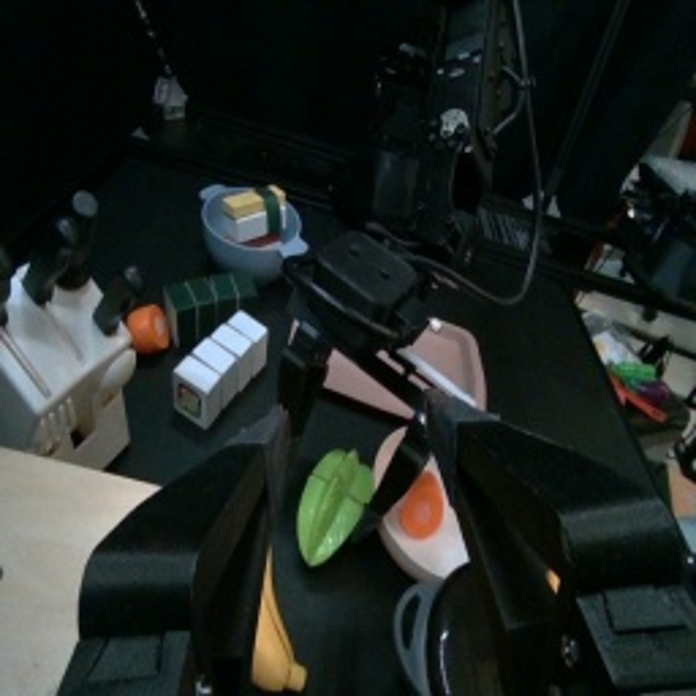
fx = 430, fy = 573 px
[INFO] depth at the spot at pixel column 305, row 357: 273 millimetres.
